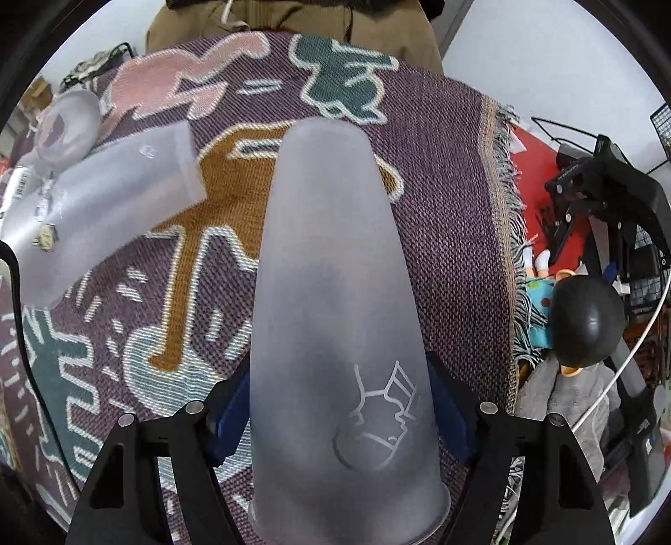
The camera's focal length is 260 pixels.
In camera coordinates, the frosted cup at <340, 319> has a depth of 0.08 meters.
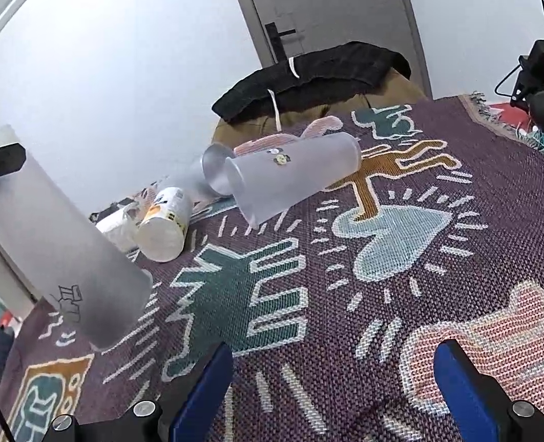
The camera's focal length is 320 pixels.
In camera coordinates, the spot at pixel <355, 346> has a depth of 0.18 meters.
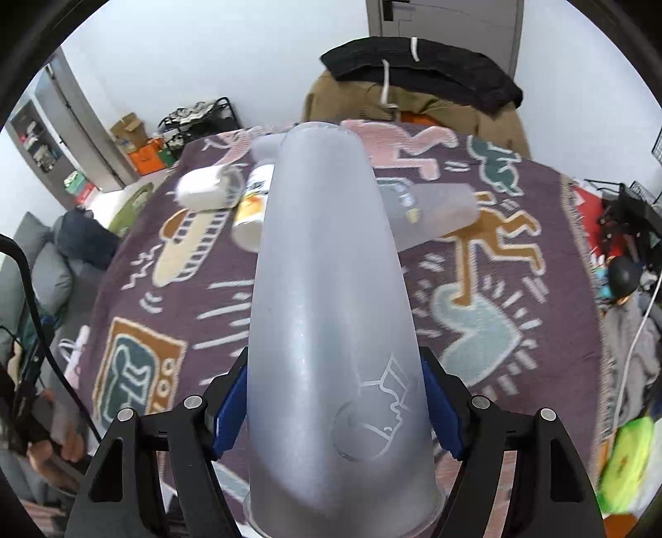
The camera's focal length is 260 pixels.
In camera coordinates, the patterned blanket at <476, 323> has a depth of 0.24 meters.
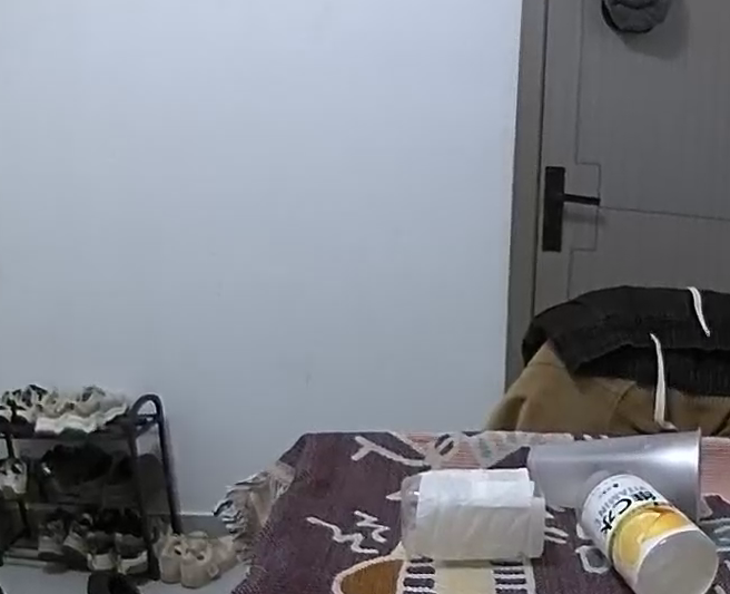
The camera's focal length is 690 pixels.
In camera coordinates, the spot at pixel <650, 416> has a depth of 0.83 meters.
